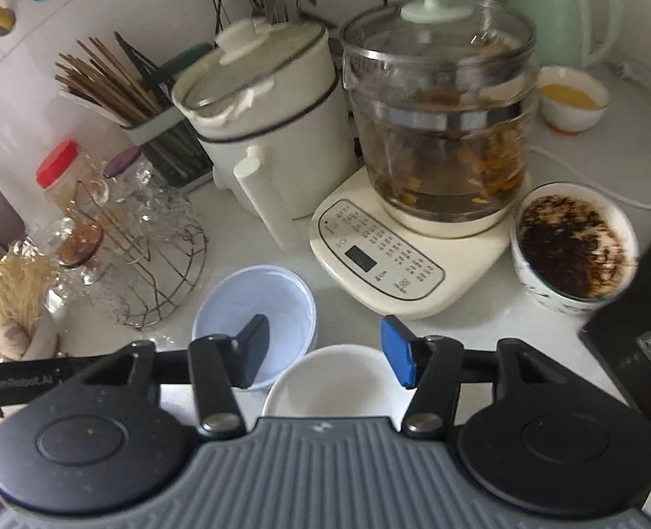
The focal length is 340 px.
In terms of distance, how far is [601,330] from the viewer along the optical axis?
0.233 meters

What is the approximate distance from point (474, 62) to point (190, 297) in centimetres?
36.9

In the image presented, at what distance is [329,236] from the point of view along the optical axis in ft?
1.100

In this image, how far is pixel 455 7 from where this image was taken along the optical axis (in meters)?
0.177

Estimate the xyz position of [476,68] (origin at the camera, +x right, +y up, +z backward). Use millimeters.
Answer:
(95, 119, -172)

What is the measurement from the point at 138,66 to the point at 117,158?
143mm

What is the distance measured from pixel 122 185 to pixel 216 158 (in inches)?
4.42

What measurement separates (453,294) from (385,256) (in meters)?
0.071

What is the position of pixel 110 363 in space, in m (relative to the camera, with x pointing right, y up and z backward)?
(-0.055, -0.027, -0.073)

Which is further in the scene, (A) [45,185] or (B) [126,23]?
(A) [45,185]

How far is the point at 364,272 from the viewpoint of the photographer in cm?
30.4

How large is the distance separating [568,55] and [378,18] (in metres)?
0.383

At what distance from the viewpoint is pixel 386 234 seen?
0.318 meters

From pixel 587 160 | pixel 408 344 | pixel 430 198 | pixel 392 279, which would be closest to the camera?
pixel 408 344

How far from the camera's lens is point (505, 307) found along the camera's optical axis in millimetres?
285

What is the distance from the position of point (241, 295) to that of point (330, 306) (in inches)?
3.47

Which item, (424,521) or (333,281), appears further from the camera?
(333,281)

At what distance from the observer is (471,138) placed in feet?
0.684

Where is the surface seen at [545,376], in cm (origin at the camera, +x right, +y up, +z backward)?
(5.4, -2.9, -6.9)

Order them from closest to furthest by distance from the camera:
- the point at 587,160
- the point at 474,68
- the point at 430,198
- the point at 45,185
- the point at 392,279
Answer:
1. the point at 474,68
2. the point at 430,198
3. the point at 392,279
4. the point at 587,160
5. the point at 45,185

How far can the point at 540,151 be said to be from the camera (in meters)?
0.361

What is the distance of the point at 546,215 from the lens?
281 mm

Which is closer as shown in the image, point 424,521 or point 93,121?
point 424,521
